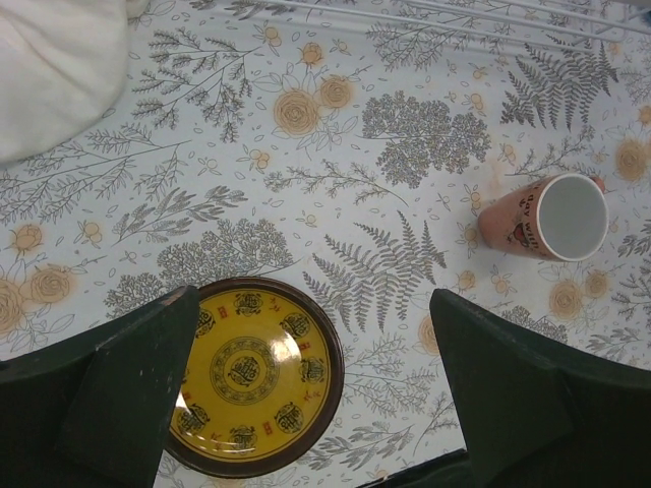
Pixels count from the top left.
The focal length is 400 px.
(1) In comparison with the mug seen at column 552, row 219, is the plate seen at column 260, row 393 positioned left or right in the photo?
Options: left | right
Solution: left
(2) Suppose the gripper extends 23 centimeters forward. Do the fingertips end up beyond the point level with the mug seen at column 552, row 219?
Options: Yes | No
Solution: Yes
(3) Would a 6.9 centimeters forward shift leave the gripper's fingertips short of the plate seen at column 260, row 393?
Options: No | Yes
Solution: No
